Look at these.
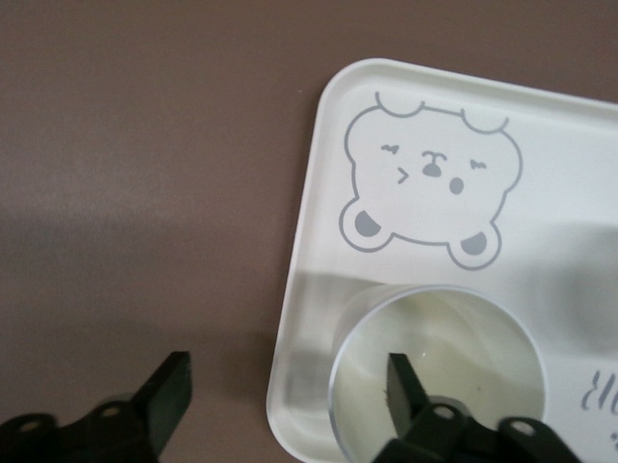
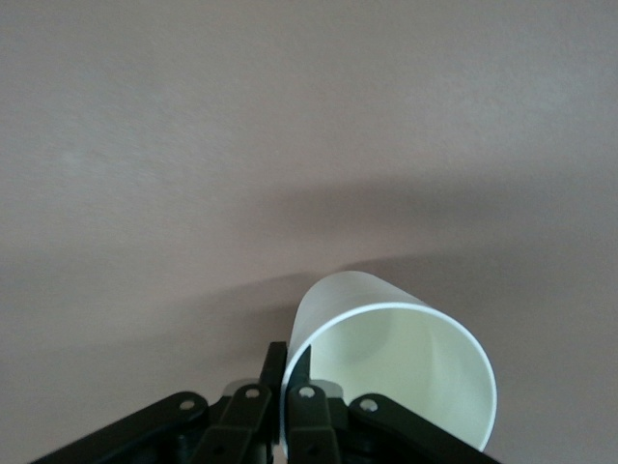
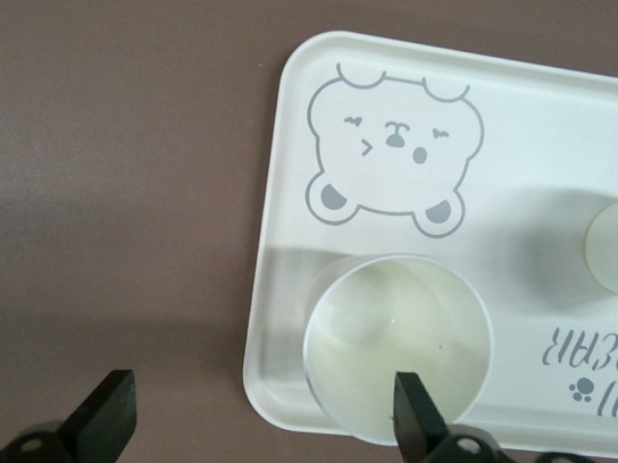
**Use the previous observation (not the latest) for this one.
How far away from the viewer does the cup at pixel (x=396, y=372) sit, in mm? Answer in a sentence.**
That's 196 millimetres.

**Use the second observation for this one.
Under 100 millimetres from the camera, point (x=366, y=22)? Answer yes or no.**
no

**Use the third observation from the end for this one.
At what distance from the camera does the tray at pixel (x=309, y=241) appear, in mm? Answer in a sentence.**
Its depth is about 208 millimetres.

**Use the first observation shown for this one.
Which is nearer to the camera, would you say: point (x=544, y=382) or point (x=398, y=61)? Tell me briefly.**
point (x=544, y=382)

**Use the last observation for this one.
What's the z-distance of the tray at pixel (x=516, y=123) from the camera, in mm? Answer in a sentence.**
Its depth is about 261 millimetres.

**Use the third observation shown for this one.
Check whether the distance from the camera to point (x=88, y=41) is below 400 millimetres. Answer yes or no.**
yes

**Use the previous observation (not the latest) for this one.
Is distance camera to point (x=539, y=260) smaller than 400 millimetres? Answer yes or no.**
yes

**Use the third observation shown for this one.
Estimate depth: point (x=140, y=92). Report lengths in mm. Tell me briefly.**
238 millimetres, roughly.

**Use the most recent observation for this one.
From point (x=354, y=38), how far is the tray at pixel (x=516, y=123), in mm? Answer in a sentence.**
They're about 107 millimetres apart.

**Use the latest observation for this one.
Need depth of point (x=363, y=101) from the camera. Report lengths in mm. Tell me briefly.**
Close to 250 millimetres.

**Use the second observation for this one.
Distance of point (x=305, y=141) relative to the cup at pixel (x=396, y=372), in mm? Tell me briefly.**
Around 139 millimetres.

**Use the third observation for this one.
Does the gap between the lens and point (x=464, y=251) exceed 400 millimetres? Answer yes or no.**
no

